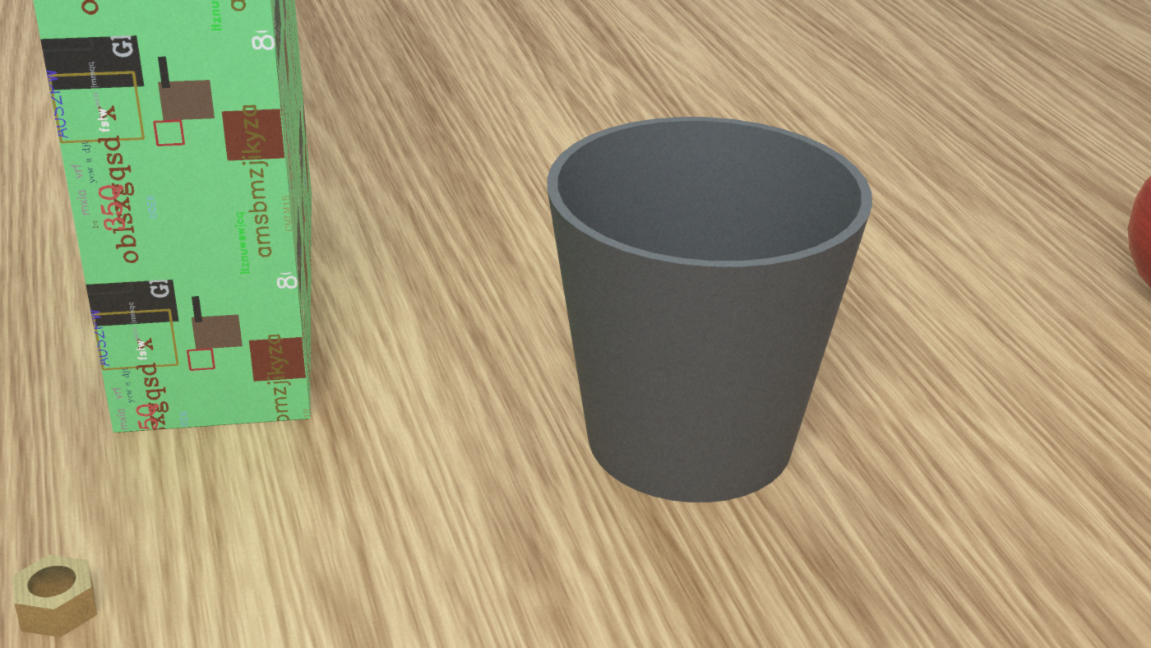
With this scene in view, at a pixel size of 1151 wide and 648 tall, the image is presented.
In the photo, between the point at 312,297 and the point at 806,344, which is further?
the point at 312,297

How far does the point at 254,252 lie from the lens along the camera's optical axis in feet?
1.428

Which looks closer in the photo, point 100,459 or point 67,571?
point 67,571

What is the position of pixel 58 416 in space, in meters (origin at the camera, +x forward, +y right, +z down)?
(0.469, -0.163, 0.029)

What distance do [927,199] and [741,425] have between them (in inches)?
8.79

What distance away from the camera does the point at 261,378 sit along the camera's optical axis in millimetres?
459

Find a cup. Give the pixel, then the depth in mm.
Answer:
(695,330), 395 mm

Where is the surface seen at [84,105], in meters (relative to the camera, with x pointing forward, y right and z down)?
(0.404, -0.133, -0.059)

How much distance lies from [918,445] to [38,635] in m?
0.263

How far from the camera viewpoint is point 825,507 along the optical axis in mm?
439

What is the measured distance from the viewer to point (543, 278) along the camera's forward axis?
1.793 feet

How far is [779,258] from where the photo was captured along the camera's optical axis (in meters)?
0.384

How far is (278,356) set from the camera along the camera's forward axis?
1.495ft

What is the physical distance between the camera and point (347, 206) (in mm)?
590

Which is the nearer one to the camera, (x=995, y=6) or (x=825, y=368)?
(x=825, y=368)

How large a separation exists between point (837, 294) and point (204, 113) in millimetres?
182

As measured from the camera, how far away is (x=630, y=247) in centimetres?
38.7

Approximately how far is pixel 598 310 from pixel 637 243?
63mm
